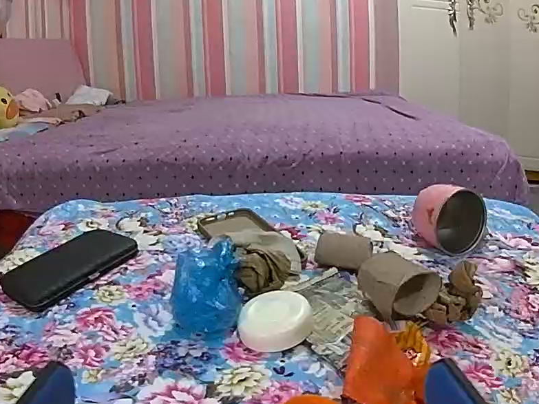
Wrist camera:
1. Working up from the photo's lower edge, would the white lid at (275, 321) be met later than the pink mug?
no
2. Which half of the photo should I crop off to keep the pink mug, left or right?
left
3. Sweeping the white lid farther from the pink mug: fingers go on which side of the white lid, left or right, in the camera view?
right
